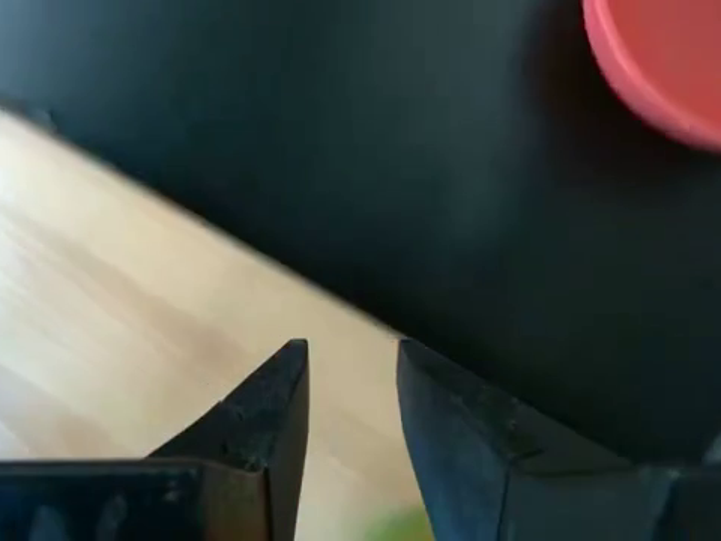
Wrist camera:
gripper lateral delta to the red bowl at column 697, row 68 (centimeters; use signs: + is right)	15.3
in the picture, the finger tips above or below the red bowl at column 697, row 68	below
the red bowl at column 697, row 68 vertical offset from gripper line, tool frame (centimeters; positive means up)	6.8
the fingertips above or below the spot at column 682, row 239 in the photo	below
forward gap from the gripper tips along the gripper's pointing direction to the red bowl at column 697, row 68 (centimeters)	12.4
